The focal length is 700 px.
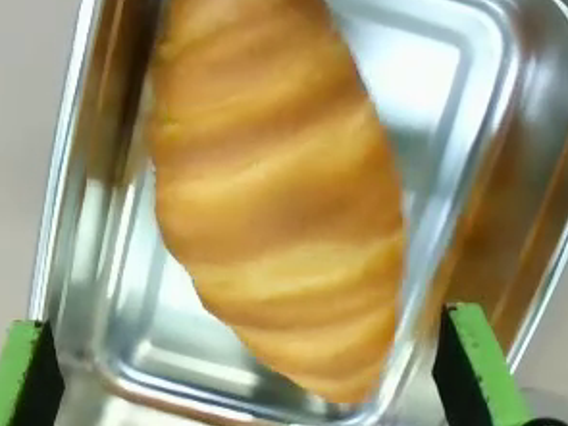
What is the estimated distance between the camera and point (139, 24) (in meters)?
0.182

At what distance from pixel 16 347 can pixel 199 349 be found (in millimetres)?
122

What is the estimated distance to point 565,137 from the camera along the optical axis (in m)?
0.170

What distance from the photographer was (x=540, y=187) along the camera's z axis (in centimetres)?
17.9

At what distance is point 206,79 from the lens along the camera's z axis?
6.47 inches

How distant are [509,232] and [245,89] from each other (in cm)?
8.6

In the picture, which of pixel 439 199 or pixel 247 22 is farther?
pixel 439 199

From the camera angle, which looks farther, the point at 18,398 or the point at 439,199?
the point at 439,199

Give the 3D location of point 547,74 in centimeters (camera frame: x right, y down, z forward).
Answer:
(7.3, -3.6, 17.8)

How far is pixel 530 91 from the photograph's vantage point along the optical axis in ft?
0.612

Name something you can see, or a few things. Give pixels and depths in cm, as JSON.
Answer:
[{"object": "container", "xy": [547, 222], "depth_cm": 17.3}, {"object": "bread", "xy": [270, 182], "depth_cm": 16.6}]

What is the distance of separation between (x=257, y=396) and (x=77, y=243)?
0.099m

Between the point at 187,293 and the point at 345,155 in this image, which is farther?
the point at 187,293

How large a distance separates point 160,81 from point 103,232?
0.182ft

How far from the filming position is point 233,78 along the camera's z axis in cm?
16.3

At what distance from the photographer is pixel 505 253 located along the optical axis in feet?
0.630

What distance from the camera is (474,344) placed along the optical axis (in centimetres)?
12.5

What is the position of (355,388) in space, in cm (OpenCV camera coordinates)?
(2.1, 5.1, 19.7)
